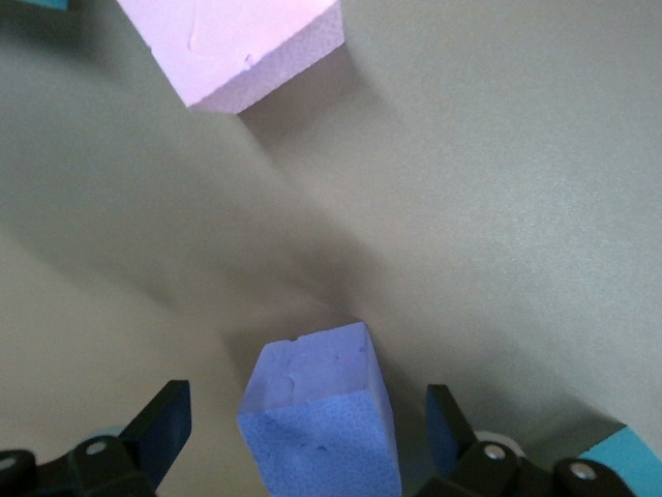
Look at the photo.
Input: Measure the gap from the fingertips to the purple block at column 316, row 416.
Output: 0.6 centimetres
